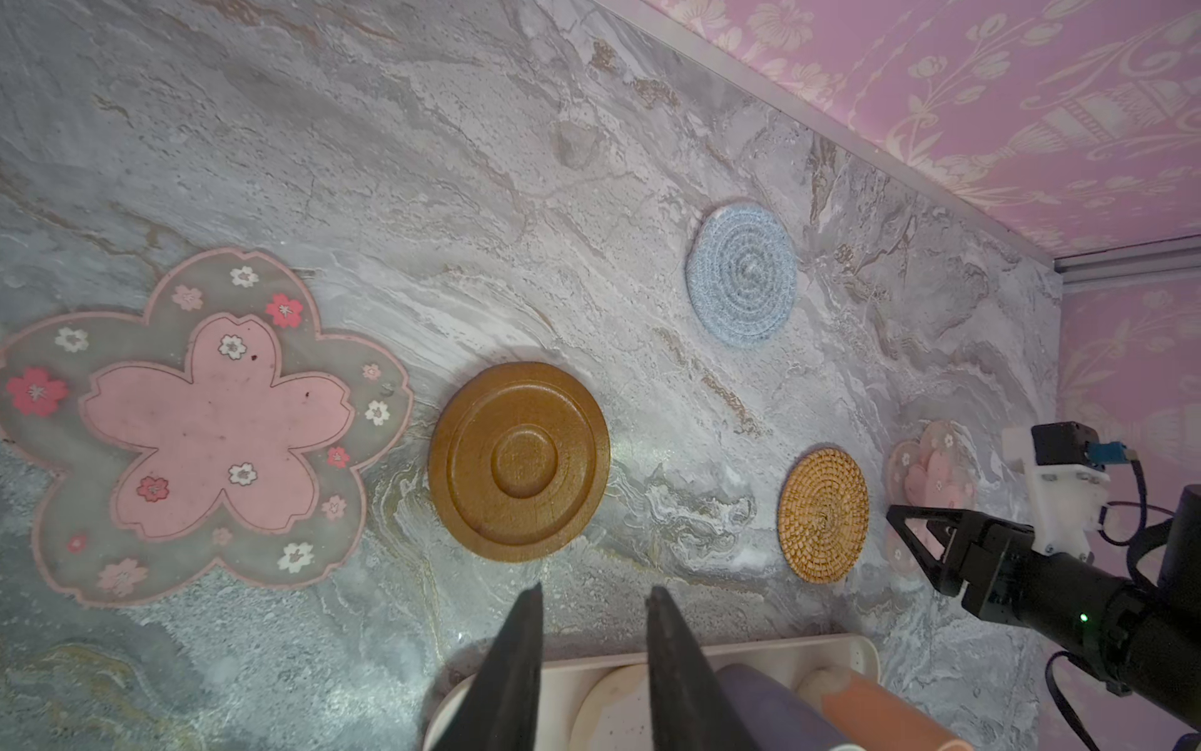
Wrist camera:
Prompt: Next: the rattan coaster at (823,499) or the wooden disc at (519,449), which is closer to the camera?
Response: wooden disc

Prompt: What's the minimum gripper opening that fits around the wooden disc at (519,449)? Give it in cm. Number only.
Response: 11

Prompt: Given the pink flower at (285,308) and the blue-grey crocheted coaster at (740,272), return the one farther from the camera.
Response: blue-grey crocheted coaster

